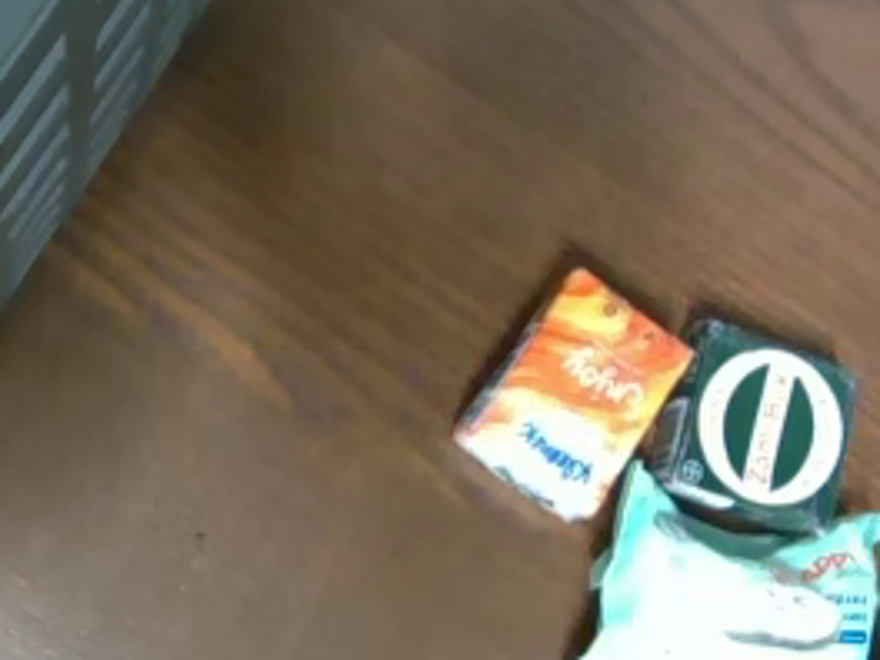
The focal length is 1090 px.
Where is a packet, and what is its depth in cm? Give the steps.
Pixel: (738, 611)
Edge pixels: (599, 580), (870, 635)
Apparent size = sqrt((870 - 599)**2 + (635 - 580)**2) = 277 px
Physical size ~ 9.9 cm
Depth = focal length * physical size / apparent size = 1090 * 9.9 / 277 = 39.0 cm
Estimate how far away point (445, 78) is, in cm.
41.0
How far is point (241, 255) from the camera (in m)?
0.388
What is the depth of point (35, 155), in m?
0.228
